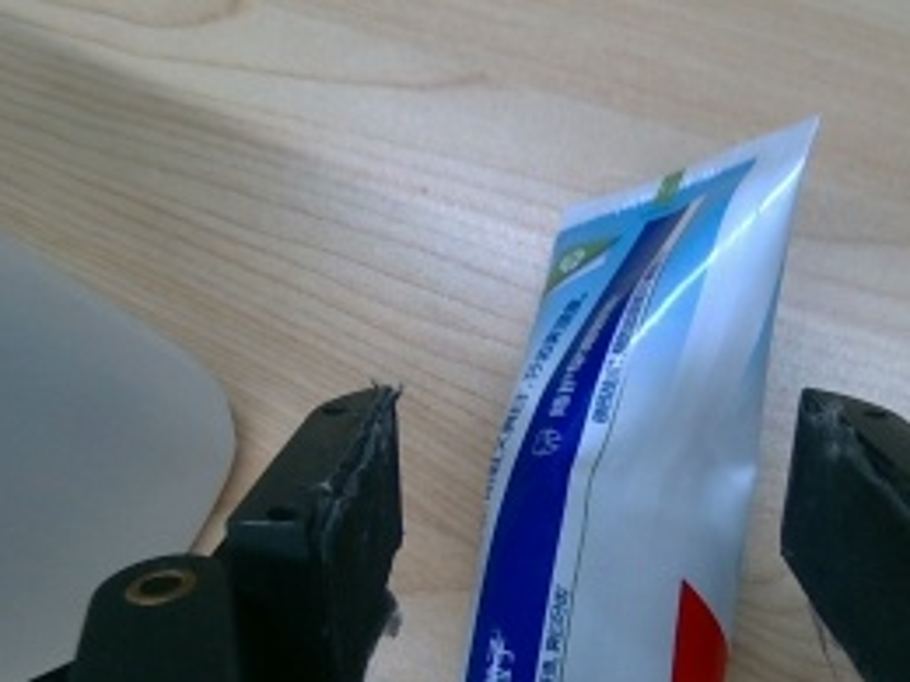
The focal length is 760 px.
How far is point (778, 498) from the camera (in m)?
0.144
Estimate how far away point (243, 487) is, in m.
0.155
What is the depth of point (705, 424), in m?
0.119
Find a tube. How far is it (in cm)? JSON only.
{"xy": [614, 526], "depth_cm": 11.3}
